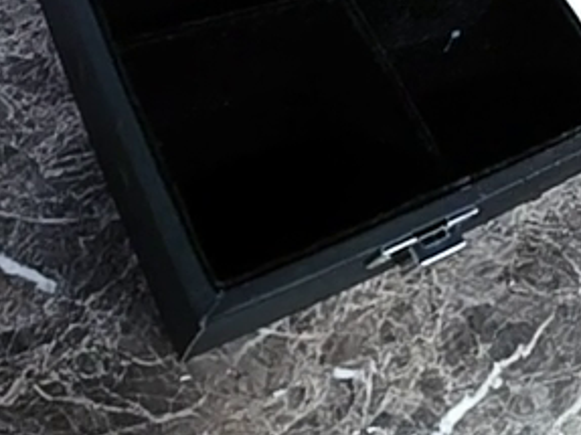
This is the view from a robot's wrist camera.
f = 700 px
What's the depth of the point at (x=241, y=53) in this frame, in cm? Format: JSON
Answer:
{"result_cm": 22.5}
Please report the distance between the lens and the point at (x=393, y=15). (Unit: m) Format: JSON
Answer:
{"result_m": 0.249}
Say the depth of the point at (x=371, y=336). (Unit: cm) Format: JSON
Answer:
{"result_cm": 24.3}
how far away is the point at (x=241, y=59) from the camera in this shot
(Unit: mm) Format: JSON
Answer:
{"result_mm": 227}
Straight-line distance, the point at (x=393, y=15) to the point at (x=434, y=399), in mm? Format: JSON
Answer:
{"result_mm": 141}
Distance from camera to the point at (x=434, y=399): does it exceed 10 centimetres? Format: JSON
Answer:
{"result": true}
